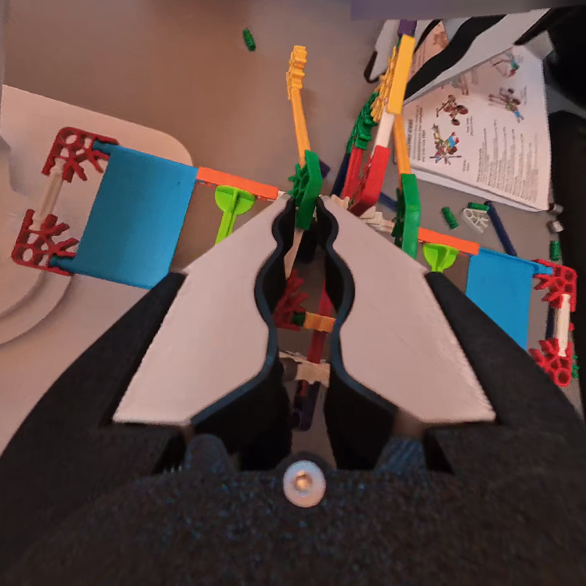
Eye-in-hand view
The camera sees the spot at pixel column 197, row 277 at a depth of 9.5 centimeters.
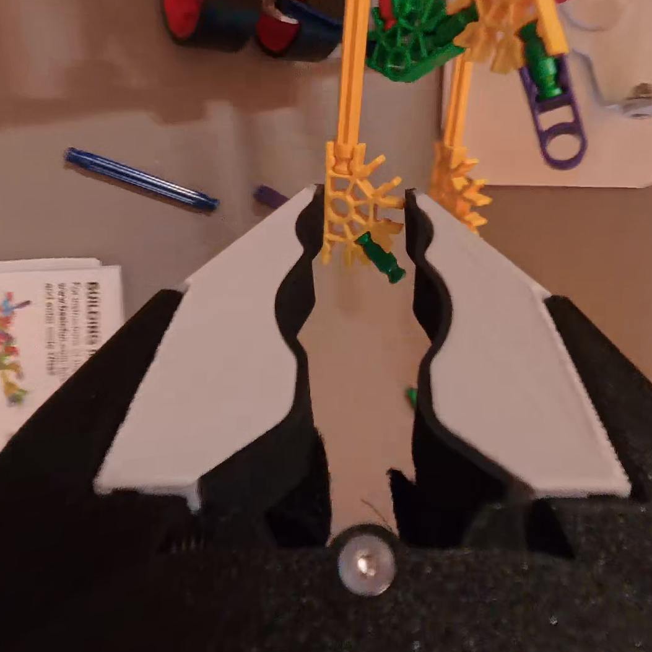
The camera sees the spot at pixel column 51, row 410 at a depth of 7.8 centimeters.
